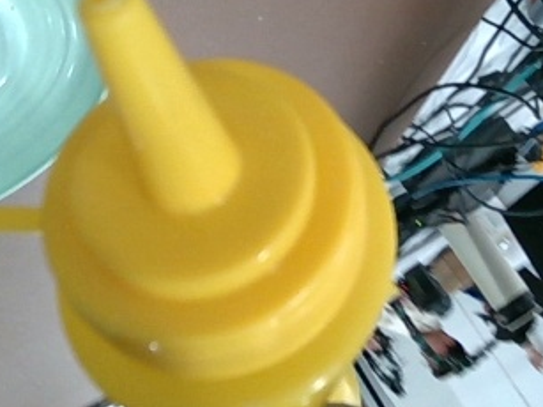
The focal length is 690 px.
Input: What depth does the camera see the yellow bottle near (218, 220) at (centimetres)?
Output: That's 8.4 centimetres.
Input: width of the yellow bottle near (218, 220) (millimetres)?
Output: Looks like 48 millimetres.
